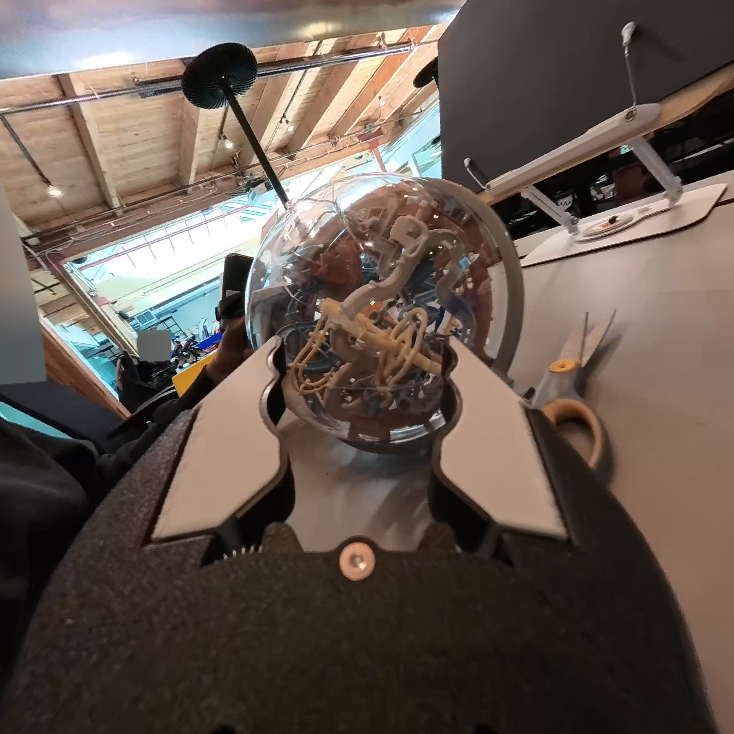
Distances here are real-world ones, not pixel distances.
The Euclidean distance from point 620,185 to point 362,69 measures four hundred thirty-nine centimetres.
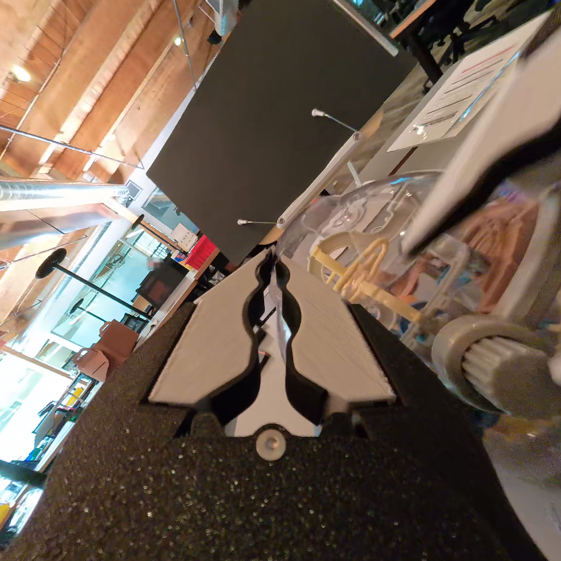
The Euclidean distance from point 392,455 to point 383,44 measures fifty-seven centimetres.
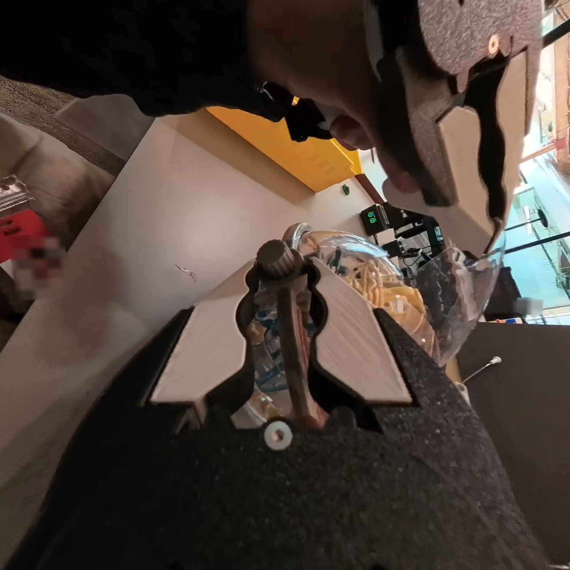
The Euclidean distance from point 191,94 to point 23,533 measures twenty-eight centimetres.
